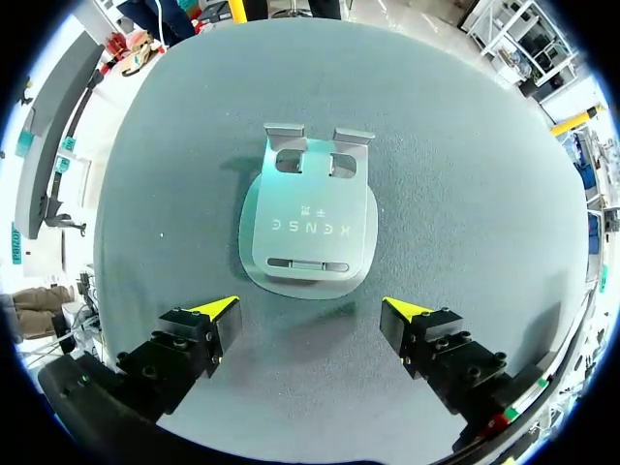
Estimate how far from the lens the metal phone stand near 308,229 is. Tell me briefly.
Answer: Maybe 10.4cm.
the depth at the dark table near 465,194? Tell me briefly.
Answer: 12.9cm.
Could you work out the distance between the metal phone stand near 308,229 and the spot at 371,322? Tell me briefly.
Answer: 7.5cm or so.
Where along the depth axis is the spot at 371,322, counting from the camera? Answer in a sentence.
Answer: It's about 12.0cm away.
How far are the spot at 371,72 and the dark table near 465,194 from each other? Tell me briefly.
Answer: Roughly 13.0cm in a straight line.
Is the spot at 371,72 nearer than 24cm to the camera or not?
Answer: yes
